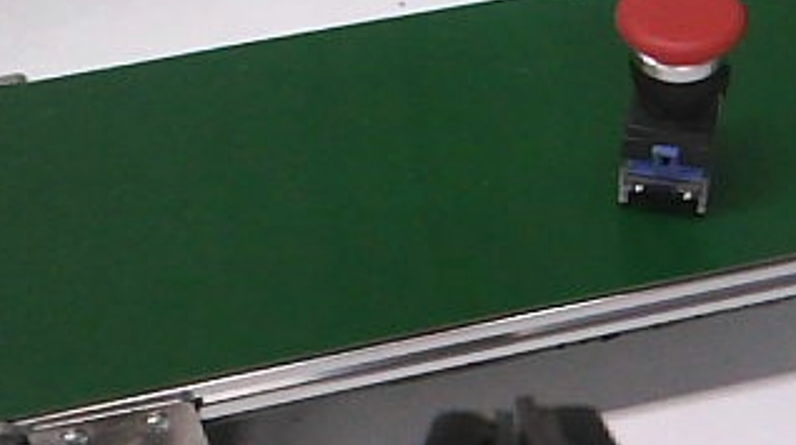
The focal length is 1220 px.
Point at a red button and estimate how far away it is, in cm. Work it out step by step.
Location: (684, 16)
Edges: (617, 17), (747, 17)
Size in the image = 747 - 617 = 130 px
Physical size ≈ 3.7 cm
Depth = focal length · physical size / size in the image = 1220 · 3.7 / 130 = 34.7 cm
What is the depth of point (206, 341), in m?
0.385
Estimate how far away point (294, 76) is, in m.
0.462
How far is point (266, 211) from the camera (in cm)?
41.9
